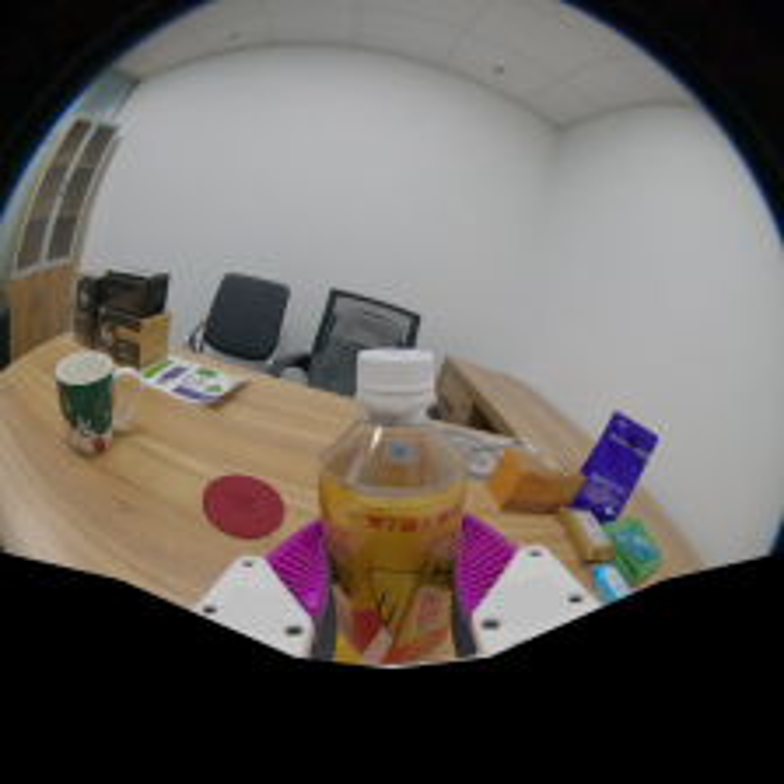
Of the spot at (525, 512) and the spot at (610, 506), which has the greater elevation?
It's the spot at (610, 506).
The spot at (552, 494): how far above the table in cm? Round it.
It's 4 cm up.
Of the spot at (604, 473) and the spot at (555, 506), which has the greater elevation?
It's the spot at (604, 473).
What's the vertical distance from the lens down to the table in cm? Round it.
It's 24 cm up.
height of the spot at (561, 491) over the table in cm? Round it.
Its height is 5 cm.
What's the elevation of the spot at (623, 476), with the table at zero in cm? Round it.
Its height is 10 cm.
